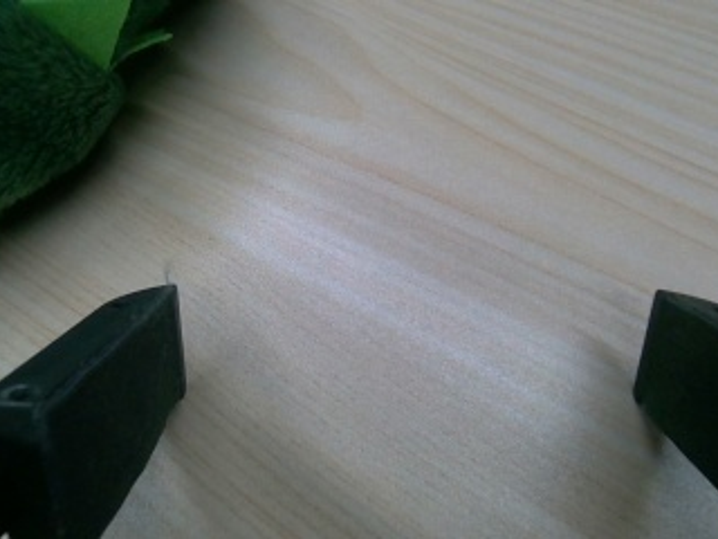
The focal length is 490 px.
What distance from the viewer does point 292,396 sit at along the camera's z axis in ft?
0.32

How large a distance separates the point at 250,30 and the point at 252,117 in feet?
0.12

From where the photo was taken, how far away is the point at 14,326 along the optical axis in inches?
4.13

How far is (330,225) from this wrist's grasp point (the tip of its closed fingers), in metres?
0.02

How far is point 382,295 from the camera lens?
0.11m

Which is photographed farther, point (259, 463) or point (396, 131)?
point (396, 131)

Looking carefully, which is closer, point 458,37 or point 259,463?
point 259,463

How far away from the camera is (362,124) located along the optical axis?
132 millimetres

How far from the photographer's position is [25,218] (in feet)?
0.39

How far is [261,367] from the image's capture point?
0.10 metres

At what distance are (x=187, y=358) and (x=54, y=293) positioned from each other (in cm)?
3.5

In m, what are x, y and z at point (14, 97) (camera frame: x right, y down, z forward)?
(-0.071, -0.035, 0.100)

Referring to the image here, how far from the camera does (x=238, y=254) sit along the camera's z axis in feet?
0.37

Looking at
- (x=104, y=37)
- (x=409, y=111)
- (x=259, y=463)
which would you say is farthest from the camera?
(x=409, y=111)

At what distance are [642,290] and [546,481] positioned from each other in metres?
0.05

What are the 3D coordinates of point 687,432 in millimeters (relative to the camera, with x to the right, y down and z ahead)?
(49, 24, 73)

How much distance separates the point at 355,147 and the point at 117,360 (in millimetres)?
84

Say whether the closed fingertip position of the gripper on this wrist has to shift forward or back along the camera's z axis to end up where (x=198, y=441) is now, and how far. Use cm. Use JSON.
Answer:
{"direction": "back", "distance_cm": 1.8}

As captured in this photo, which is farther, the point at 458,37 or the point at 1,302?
the point at 458,37

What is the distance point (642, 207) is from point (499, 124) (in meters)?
0.04

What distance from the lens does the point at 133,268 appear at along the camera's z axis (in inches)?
4.39

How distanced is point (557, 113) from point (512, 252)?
0.157ft

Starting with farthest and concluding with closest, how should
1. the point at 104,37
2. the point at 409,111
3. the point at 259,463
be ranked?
the point at 409,111, the point at 104,37, the point at 259,463

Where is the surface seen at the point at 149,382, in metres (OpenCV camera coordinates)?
(-0.031, 0.017, 0.073)

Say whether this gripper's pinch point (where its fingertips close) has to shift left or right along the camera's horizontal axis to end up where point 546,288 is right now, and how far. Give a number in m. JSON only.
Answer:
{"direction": "right", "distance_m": 0.033}

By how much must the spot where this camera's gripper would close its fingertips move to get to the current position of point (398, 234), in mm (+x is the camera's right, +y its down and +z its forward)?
(0, -15, 4)

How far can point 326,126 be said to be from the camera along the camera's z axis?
0.13 meters
